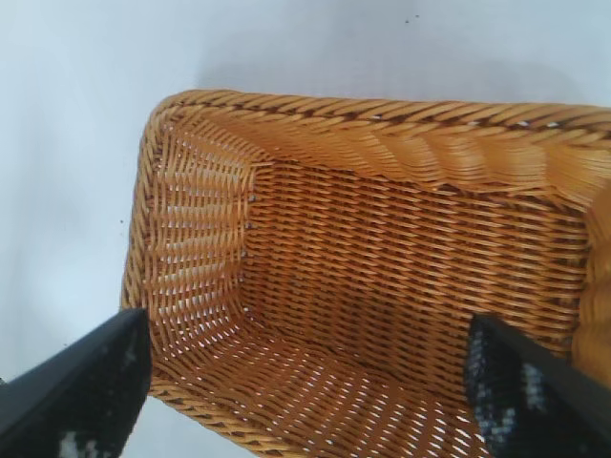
**Judging by depth only, is the spot at column 103, row 428 nearer to the viewer than the spot at column 558, row 64? Answer yes or no.**
Yes

**quick q: the spot at column 531, row 28 farther from cam than the spot at column 135, row 155? Answer yes or no.**
No

**Where along the depth axis is the spot at column 185, row 51, counting from the camera, in centimeters? Round it. Write numbers in words.**
Forty centimetres

**The spot at column 431, row 42: more than 17 centimetres from the lens or not? Answer yes or no.**
Yes

